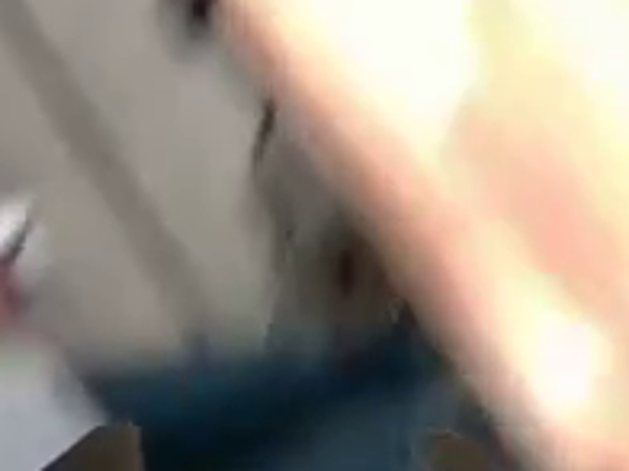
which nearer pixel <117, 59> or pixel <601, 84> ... pixel <601, 84>
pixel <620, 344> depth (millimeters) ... 406
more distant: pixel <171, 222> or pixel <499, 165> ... pixel <171, 222>
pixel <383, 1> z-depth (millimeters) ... 447
